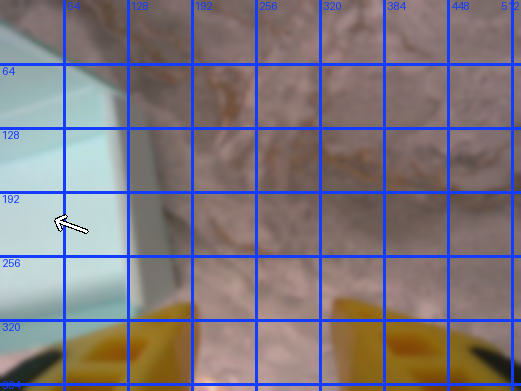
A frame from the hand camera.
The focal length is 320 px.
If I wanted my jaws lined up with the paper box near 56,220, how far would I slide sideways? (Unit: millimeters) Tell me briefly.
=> 123 millimetres to the left, approximately.
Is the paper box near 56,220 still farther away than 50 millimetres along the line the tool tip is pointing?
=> yes
